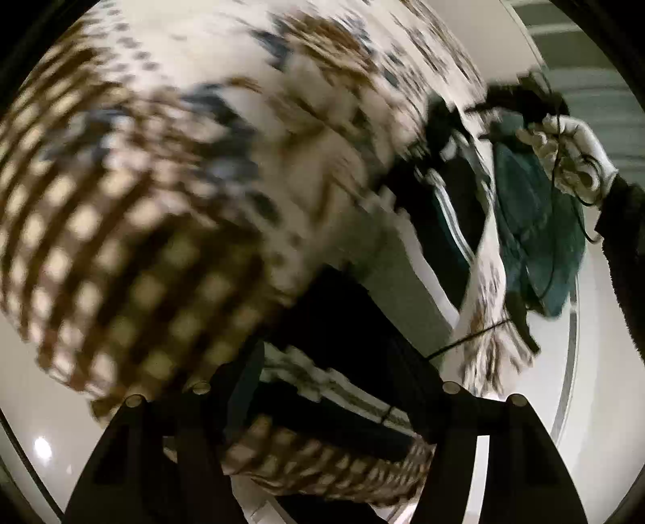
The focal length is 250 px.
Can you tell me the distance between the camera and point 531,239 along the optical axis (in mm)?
643

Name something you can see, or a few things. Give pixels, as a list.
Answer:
- teal cloth (540, 234)
- cream cloth (121, 262)
- white table (32, 383)

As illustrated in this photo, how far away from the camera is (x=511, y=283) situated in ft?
2.249

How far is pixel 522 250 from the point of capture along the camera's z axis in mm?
666

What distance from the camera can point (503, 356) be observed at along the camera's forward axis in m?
0.583

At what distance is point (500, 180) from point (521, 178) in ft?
0.272

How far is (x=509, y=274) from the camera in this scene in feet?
2.257

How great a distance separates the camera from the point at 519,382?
559mm

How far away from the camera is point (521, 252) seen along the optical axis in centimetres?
66.4

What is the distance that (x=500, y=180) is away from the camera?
25.40 inches

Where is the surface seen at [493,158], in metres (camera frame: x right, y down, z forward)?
(0.595, -0.400, 0.647)

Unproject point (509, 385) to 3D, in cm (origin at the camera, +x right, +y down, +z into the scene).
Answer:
(59.3, 35.7, 56.4)
